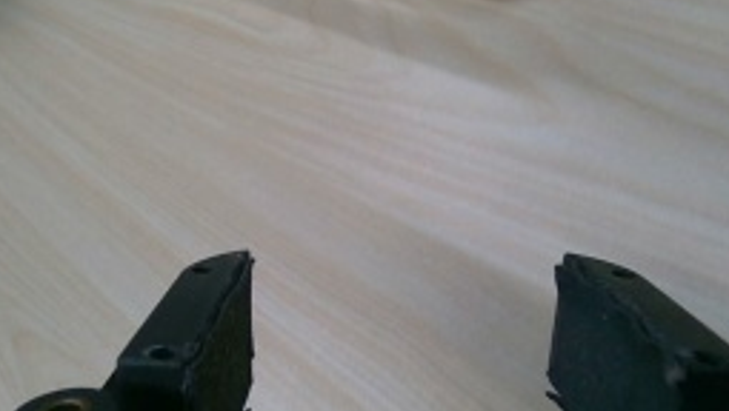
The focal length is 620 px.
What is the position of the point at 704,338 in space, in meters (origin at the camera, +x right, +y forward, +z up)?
(0.040, 0.073, -0.016)

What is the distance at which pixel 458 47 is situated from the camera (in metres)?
0.216

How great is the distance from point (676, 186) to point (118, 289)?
0.626 feet

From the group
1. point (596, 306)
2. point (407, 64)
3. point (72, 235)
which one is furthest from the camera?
point (72, 235)

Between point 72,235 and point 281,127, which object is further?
point 72,235

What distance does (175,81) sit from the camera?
269 mm

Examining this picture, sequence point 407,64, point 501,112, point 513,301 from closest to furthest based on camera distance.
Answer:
point 513,301
point 501,112
point 407,64

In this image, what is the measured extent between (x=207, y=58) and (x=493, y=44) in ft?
0.405

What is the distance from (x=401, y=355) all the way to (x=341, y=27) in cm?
13.1

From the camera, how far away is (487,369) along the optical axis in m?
0.166

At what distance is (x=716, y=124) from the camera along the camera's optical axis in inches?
6.72

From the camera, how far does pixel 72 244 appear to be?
0.253 metres

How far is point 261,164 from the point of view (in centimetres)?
22.9

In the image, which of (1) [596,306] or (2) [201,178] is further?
(2) [201,178]

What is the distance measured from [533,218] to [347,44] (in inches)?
4.03

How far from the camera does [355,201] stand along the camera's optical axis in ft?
0.676

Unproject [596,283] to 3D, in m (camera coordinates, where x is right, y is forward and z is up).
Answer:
(0.033, 0.089, -0.011)

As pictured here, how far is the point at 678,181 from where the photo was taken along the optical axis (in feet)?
0.551

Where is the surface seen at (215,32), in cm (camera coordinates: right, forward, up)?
(-6.5, 27.2, 7.4)

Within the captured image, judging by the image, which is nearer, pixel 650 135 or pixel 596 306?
pixel 596 306

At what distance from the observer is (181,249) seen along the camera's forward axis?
0.228m

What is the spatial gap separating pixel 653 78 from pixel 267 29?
14.8 cm

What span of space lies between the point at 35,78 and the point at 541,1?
0.817 feet
